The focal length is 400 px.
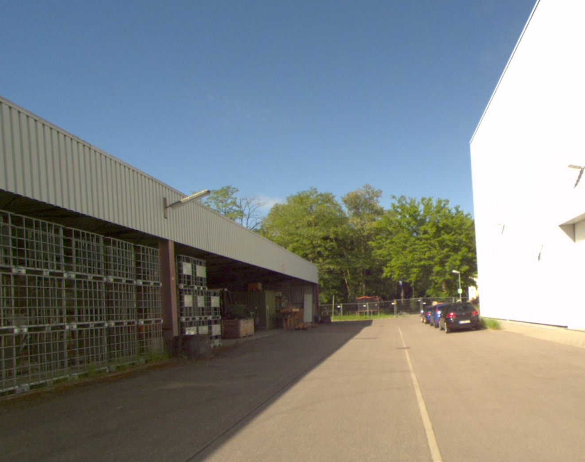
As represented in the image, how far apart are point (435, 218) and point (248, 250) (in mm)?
31337

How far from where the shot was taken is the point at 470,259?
4654cm

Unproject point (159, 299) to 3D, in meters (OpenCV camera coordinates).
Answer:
(-3.96, 2.23, 13.97)

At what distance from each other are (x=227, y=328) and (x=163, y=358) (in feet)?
28.9

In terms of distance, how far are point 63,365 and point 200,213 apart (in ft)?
26.8

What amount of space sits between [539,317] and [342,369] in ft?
41.2

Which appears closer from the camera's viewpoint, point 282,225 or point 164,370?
point 164,370

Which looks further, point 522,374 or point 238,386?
point 238,386

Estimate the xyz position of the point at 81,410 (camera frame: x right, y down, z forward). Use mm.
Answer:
(-3576, 3181, 7777)

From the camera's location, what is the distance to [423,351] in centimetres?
1341

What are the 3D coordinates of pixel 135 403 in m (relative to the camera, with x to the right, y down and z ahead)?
(-2.79, 3.20, 7.95)

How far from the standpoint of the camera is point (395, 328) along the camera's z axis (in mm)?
27083

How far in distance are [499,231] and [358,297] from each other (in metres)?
29.0

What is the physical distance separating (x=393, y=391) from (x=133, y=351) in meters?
7.78

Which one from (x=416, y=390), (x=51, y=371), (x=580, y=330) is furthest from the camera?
(x=580, y=330)

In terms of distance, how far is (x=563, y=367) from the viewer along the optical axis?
24.3 feet

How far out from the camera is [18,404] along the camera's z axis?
8.57m

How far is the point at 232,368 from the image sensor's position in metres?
11.7

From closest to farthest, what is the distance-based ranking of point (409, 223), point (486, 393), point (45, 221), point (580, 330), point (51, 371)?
1. point (486, 393)
2. point (51, 371)
3. point (580, 330)
4. point (45, 221)
5. point (409, 223)

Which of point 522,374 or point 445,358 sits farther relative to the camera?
point 445,358

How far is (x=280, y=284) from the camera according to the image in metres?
40.9

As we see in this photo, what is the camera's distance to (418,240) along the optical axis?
52.1 meters

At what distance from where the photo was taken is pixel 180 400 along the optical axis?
7960 mm
